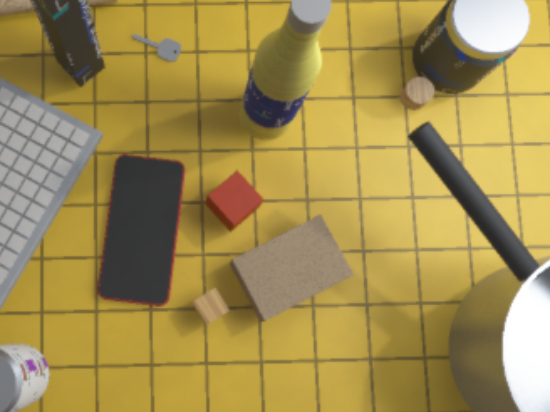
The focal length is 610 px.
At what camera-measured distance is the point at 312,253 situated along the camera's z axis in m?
0.640

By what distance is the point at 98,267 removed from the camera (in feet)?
2.081

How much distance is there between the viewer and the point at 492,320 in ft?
1.963

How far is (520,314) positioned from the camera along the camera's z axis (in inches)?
27.34

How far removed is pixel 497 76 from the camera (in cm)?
75.3

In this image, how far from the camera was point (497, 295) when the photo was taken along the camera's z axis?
0.618 metres

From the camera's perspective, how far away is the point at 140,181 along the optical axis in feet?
2.142
